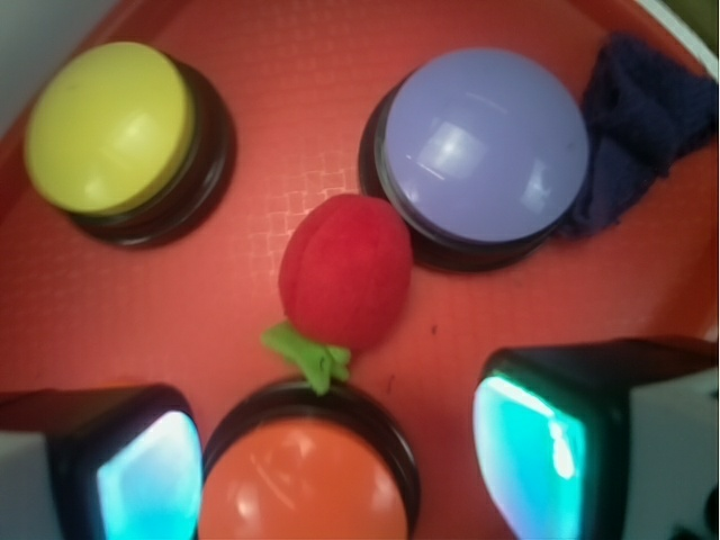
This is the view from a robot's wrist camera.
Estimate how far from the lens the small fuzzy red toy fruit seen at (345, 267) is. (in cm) 11.7 cm.
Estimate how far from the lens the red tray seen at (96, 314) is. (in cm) 16.2 cm.
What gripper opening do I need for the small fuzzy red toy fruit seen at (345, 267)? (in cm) 4.5 cm.
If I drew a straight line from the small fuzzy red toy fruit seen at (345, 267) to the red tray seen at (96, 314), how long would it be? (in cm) 12.3 cm.
